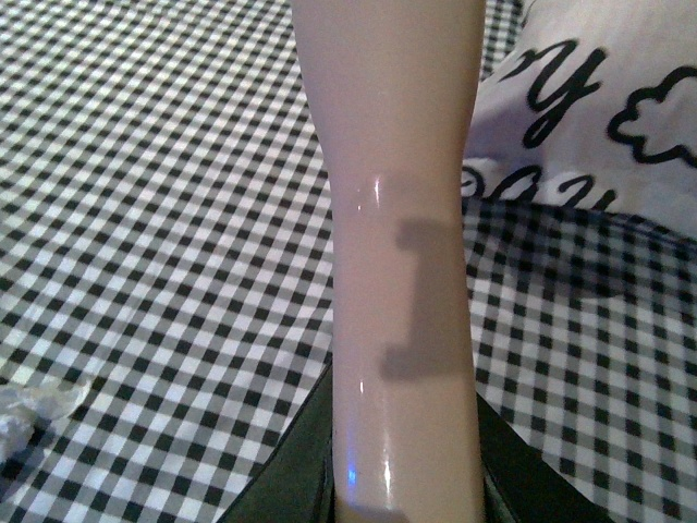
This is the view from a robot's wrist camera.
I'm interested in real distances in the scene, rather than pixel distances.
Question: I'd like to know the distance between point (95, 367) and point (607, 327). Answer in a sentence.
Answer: Measured point to point, point (95, 367) and point (607, 327) are 374 mm apart.

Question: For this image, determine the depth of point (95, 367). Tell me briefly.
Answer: In camera coordinates, point (95, 367) has a depth of 295 mm.

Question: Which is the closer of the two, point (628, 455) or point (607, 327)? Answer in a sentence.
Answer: Between point (628, 455) and point (607, 327), the lens is nearest to point (628, 455).

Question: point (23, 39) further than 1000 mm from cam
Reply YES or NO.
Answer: NO

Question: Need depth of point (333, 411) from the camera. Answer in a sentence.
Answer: Seen from the camera, point (333, 411) lies at a depth of 75 mm.

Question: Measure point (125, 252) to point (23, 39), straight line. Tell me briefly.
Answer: The distance of point (125, 252) from point (23, 39) is about 314 mm.

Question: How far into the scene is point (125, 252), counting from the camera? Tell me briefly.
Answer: From the lens, point (125, 252) is about 340 mm away.

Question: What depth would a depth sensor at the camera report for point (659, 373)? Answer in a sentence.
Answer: Relative to the camera, point (659, 373) sits at a depth of 314 mm.

